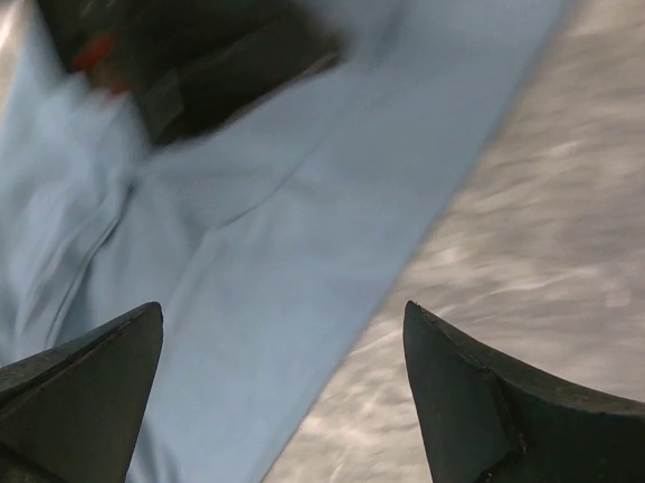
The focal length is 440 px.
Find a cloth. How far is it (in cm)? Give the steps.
Location: (271, 228)
Edge pixels: (24, 52), (386, 293)
Apparent span = √((386 − 24)² + (293 − 52)²) = 435 px
True span ≈ 28.6 cm
Distance from the camera = focal length × true span ÷ apparent span = 440 × 28.6 ÷ 435 = 28.9 cm
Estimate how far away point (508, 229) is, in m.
0.238
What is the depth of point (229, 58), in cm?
13.7
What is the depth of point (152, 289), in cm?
29.9
